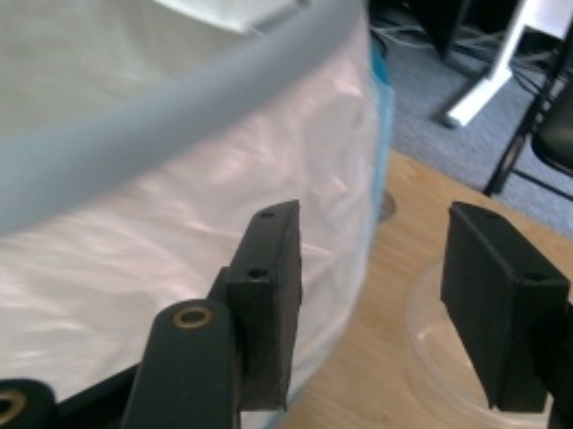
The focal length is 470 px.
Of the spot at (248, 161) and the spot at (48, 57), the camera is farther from the spot at (48, 57).
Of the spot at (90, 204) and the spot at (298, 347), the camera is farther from the spot at (298, 347).
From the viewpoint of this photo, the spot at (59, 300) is 0.103 meters away.
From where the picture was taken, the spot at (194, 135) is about 0.104 meters away.
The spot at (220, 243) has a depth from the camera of 0.119 meters.
